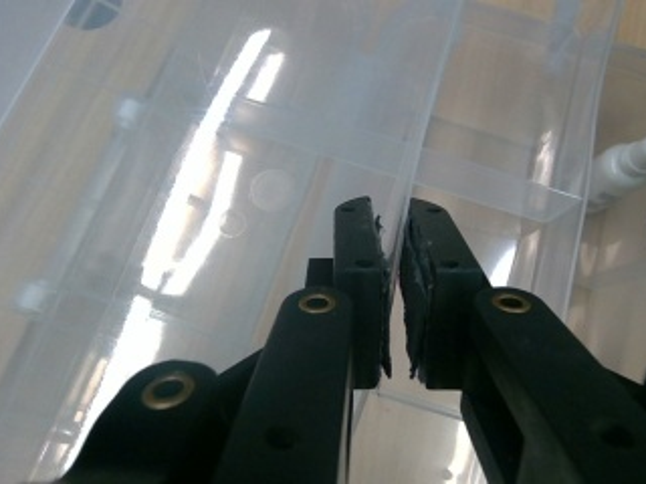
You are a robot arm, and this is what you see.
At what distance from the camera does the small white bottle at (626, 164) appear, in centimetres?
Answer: 24.3 cm
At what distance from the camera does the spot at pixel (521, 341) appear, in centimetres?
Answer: 6.2 cm
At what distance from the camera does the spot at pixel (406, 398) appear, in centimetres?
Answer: 27.4 cm
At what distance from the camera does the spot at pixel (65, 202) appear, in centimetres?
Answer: 31.0 cm
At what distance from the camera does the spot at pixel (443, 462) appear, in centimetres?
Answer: 26.5 cm
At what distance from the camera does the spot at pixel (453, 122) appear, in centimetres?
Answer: 32.1 cm
